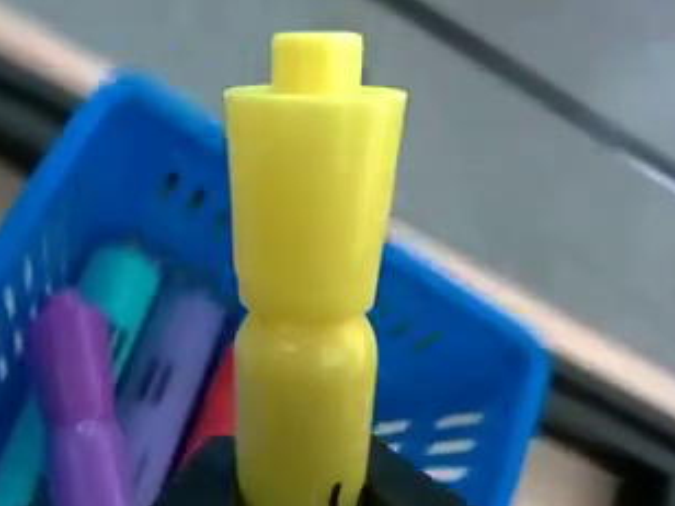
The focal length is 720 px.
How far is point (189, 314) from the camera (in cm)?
17.3
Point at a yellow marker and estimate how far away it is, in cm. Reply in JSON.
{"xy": [314, 125], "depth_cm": 7.3}
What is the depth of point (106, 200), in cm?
16.2
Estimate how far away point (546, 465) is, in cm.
22.8
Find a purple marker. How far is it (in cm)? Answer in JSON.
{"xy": [71, 358], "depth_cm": 14.5}
